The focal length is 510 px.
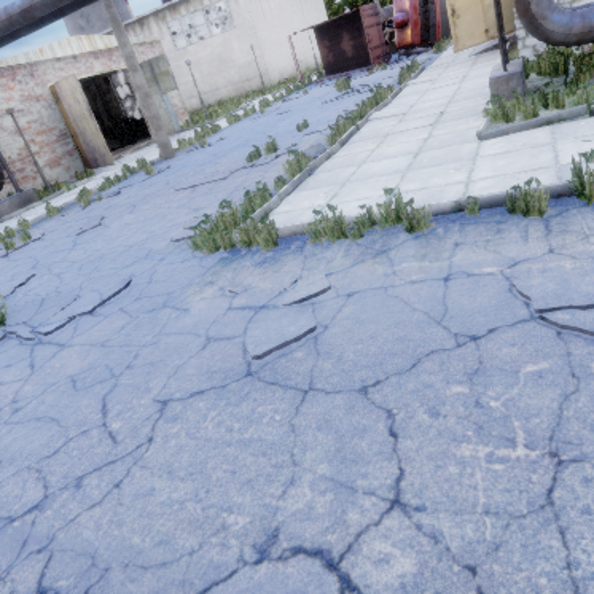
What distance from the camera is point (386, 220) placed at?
584 cm

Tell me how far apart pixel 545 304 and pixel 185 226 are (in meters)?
6.11

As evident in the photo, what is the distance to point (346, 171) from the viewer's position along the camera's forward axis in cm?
882

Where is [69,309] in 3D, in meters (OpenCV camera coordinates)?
(-2.97, 0.14, 6.62)

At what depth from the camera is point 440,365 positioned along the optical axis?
3407 mm

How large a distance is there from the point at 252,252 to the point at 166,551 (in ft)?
13.9

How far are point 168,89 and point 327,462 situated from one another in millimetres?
26308

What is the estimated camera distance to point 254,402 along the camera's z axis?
366cm

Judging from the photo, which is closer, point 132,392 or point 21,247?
point 132,392

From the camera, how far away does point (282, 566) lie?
2465 millimetres

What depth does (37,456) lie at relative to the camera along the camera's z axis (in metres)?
3.87

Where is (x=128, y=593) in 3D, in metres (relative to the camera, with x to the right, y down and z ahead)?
(-0.83, 1.45, 2.59)

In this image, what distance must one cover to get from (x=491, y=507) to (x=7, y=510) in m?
3.01

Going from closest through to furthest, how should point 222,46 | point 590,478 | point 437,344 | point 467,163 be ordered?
point 590,478 → point 437,344 → point 467,163 → point 222,46

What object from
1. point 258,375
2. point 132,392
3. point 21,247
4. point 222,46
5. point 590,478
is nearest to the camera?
point 590,478

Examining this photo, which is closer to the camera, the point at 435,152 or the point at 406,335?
the point at 406,335

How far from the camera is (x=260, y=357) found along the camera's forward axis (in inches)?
158

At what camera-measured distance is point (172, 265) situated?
7022mm

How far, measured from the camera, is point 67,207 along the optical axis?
14649 millimetres

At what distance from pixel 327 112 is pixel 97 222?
896 cm

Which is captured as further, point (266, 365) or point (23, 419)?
point (23, 419)

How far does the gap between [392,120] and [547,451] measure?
10.6m

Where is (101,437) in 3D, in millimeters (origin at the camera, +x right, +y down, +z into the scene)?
(-1465, 1031, 3847)
